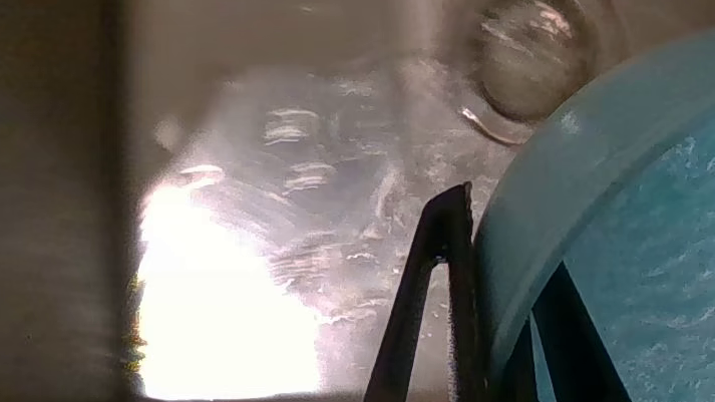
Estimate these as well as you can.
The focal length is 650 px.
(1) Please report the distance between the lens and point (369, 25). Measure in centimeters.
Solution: 35.7 centimeters
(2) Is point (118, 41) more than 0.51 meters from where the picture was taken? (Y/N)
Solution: N
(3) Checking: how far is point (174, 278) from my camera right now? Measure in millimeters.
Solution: 358 millimeters
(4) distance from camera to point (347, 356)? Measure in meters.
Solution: 0.383 meters
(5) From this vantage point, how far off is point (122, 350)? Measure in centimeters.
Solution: 35.1 centimeters
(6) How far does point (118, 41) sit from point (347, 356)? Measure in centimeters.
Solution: 20.7 centimeters
